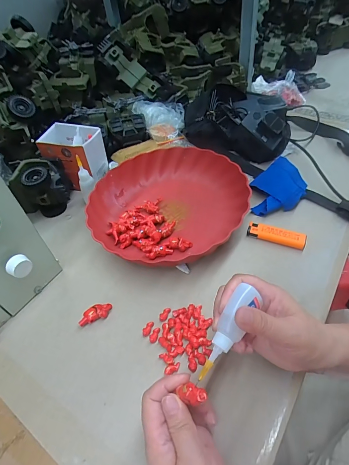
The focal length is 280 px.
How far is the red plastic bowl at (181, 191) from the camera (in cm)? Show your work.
Edges: (86, 206), (249, 206)
True size ≈ 26.3 cm
Size in the image = 249 - 86 = 163 px
Distance = focal length * true size / size in the image = 280 * 26.3 / 163 = 45.2 cm
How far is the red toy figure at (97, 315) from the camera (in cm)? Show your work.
Edges: (79, 321), (111, 309)
True size ≈ 4.4 cm
Size in the image = sqrt((111 - 79)^2 + (321 - 309)^2) = 34 px
Distance = focal length * true size / size in the image = 280 * 4.4 / 34 = 36.2 cm
